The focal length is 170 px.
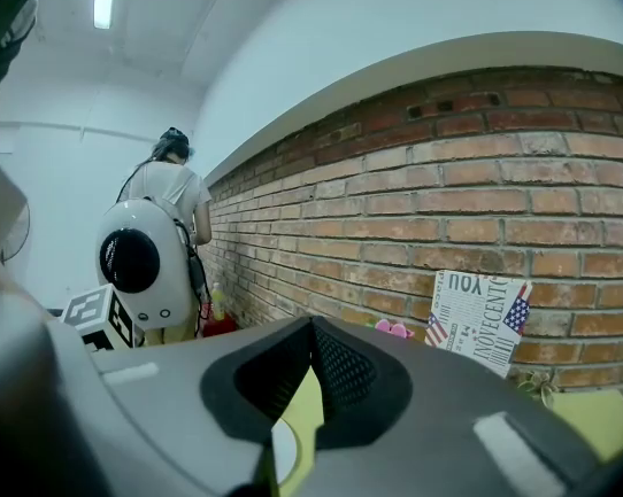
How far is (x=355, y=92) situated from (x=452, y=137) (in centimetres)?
26.1

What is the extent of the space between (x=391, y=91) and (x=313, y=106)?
0.738 feet

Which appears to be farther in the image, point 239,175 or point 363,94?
point 239,175

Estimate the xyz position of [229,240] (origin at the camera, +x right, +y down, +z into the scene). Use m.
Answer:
(-0.517, -0.046, 1.036)

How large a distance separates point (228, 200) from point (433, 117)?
1.16 metres

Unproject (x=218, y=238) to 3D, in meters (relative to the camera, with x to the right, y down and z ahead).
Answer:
(-0.674, -0.069, 1.180)

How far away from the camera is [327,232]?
1.686ft

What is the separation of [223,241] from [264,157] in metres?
0.65

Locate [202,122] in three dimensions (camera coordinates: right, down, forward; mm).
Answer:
(-1146, -1300, 1376)

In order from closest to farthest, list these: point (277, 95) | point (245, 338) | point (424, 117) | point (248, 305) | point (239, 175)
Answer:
point (245, 338) < point (424, 117) < point (277, 95) < point (248, 305) < point (239, 175)

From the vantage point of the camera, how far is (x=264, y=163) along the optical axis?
75.9cm

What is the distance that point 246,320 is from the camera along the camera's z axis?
893 mm

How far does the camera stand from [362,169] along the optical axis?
16.79 inches

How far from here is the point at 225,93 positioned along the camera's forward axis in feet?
3.02

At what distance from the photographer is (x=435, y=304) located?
289 mm

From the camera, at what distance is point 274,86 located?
0.48 meters

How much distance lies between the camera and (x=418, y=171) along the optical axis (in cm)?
33.1

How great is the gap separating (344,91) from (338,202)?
30.3 centimetres

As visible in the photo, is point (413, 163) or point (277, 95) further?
point (277, 95)

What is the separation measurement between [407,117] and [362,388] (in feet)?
1.69

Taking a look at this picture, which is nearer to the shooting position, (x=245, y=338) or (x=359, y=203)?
(x=245, y=338)

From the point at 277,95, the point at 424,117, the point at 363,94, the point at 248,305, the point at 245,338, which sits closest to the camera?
the point at 245,338

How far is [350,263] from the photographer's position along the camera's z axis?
464 millimetres
